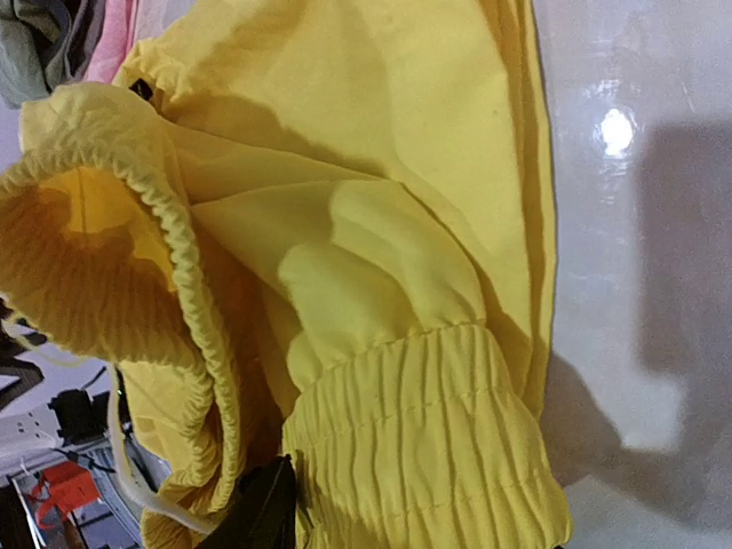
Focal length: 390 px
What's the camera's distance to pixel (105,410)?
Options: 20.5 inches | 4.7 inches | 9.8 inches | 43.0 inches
20.5 inches

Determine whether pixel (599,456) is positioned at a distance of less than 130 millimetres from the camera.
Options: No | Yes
Yes

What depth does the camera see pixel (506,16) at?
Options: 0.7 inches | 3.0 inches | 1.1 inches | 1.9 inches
3.0 inches

